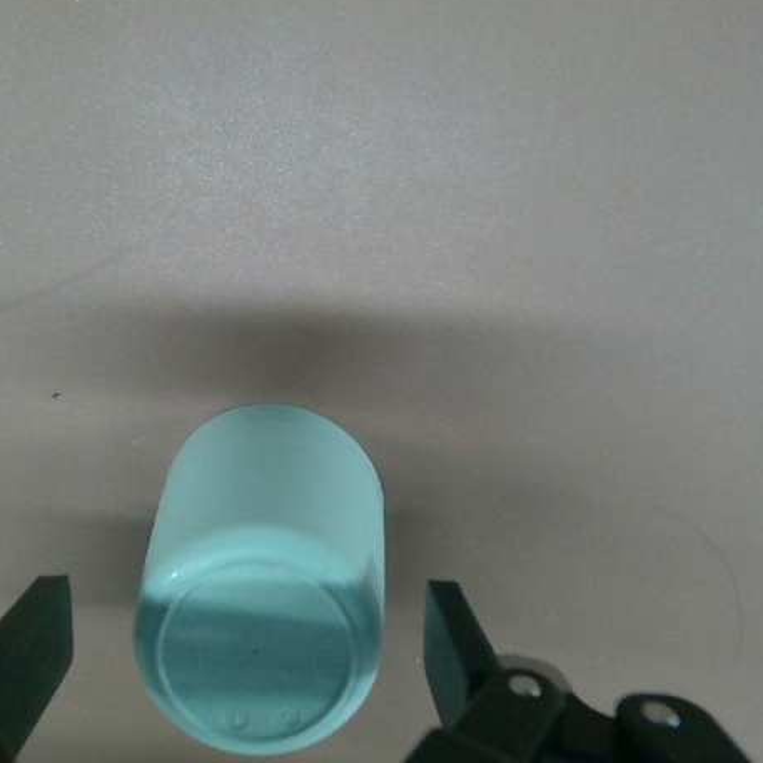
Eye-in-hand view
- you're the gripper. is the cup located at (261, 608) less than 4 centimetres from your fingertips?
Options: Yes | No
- Yes
